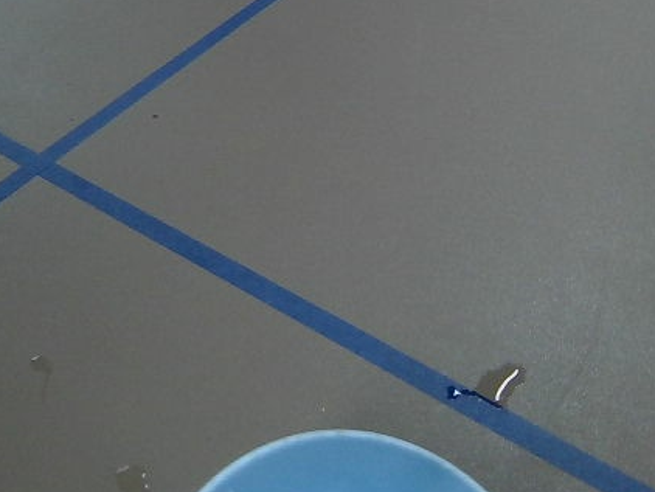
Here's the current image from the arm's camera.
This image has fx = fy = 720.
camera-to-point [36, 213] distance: 12 inches
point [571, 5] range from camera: 17 inches
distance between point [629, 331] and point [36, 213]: 10 inches
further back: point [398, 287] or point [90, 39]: Point [90, 39]
